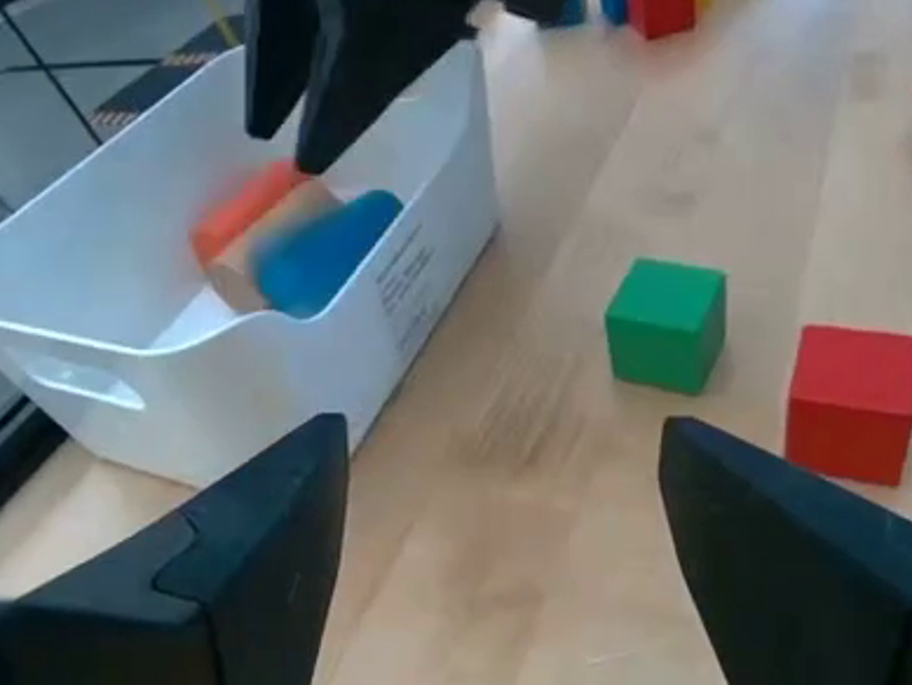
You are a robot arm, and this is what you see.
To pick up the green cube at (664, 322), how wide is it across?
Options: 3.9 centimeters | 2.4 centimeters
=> 3.9 centimeters
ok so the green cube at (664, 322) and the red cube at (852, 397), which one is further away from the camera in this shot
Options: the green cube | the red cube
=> the green cube
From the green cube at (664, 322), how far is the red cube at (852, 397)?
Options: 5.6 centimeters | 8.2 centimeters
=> 5.6 centimeters
